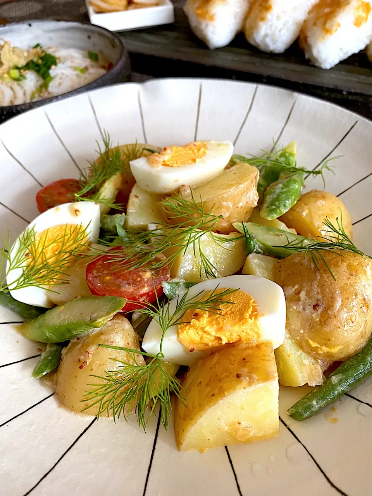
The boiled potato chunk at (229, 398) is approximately 1.4 inches in width.
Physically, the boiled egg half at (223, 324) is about 2.1 inches in length.
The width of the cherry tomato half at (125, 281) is 1.2 inches.
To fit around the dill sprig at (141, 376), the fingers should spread 1.4 inches.
